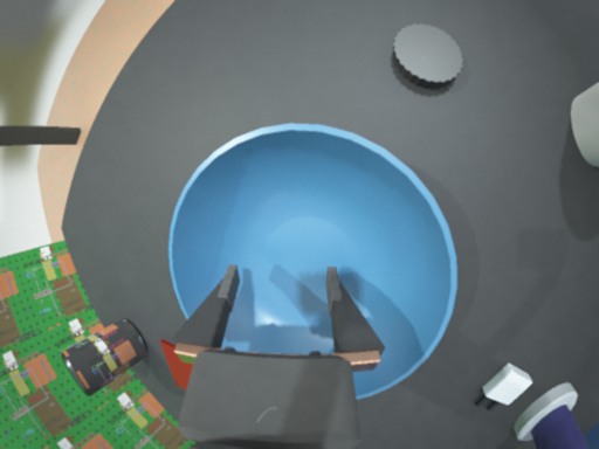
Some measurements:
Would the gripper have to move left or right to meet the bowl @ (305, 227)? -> right
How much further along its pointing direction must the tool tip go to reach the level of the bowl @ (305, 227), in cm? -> roughly 2.2 centimetres
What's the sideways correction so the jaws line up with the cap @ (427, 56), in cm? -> right by 8.7 centimetres
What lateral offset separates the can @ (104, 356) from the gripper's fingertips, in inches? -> left by 9.0 inches
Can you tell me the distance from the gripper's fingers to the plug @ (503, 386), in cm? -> roughly 21.6 centimetres
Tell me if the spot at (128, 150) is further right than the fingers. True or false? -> false
